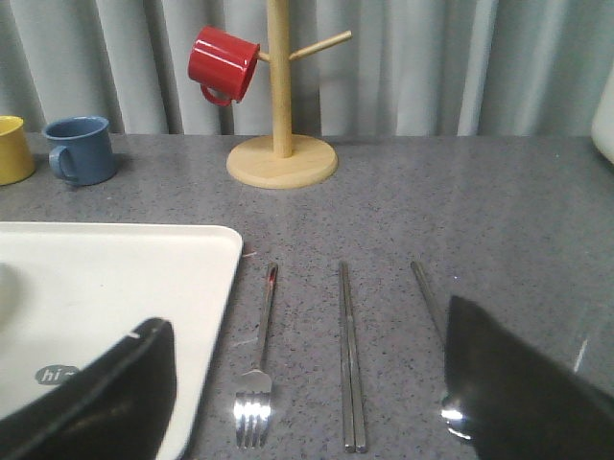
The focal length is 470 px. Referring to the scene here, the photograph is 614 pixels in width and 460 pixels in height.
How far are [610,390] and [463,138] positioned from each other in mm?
440

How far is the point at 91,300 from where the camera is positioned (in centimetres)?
41.4

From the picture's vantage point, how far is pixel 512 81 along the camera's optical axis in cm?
68.4

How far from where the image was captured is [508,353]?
0.090 metres

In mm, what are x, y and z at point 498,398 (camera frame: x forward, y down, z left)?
(92, 34, -37)

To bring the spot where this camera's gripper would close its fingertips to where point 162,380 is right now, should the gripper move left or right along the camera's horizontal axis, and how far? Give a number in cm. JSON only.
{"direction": "left", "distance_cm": 3.5}

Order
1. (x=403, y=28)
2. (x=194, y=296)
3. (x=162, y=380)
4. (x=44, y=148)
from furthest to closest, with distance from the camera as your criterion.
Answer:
1. (x=44, y=148)
2. (x=403, y=28)
3. (x=194, y=296)
4. (x=162, y=380)

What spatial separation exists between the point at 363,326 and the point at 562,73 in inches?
20.25

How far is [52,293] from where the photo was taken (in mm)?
421

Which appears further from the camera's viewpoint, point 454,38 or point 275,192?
point 454,38

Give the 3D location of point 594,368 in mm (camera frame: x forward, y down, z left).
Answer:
(347, 109, -211)

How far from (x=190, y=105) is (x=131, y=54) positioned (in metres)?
0.106

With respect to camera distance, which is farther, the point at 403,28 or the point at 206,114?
the point at 206,114

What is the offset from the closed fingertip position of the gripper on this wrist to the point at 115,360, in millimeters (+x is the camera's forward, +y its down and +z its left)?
(-25, -5, 39)

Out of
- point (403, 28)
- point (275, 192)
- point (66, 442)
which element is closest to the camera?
point (66, 442)

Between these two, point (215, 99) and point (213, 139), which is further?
point (213, 139)

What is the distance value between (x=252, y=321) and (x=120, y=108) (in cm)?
48.9

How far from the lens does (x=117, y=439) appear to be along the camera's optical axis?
8.6cm

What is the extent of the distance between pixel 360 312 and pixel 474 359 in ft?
0.991

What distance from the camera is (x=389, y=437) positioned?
0.997 feet

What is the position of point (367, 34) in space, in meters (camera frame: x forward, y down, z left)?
(0.656, -0.256, -0.088)

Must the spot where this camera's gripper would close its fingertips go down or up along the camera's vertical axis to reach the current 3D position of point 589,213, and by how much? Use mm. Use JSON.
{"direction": "up", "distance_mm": 38}

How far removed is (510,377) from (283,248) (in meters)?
0.395

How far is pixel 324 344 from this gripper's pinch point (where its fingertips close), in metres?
0.262

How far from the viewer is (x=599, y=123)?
0.614 m

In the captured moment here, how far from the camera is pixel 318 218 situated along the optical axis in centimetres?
52.3

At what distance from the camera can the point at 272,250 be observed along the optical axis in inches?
18.70
